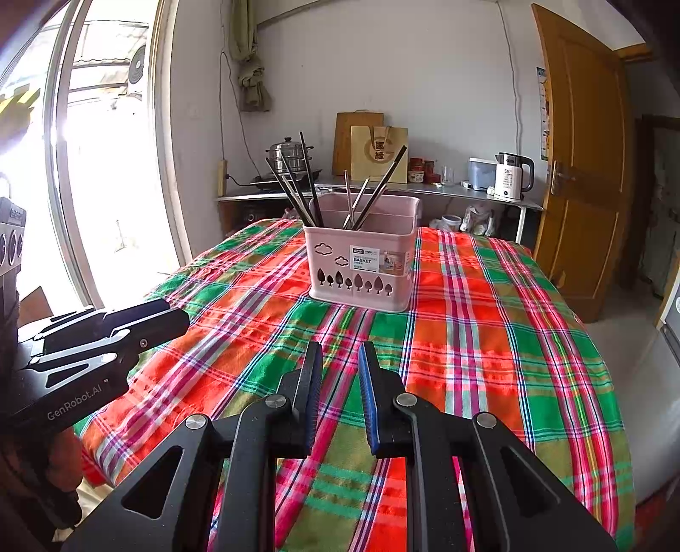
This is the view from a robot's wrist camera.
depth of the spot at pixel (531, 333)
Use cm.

28.1 centimetres

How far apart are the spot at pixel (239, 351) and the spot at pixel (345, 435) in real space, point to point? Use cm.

16.3 centimetres

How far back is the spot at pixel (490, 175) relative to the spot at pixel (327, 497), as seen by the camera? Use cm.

104.0 centimetres

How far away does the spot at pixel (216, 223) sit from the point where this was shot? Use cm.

151.4 centimetres

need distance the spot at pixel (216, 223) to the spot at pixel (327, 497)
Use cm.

165.9 centimetres

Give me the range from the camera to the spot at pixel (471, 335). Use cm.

29.4 centimetres

